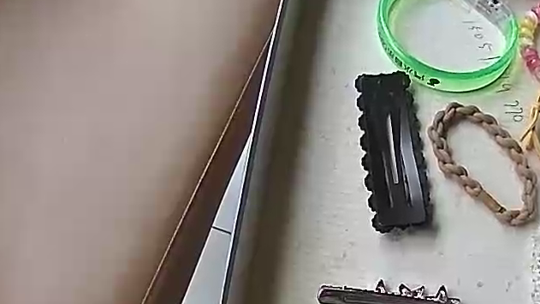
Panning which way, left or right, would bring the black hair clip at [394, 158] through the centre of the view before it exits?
right
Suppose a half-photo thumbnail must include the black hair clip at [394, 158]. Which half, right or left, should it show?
right
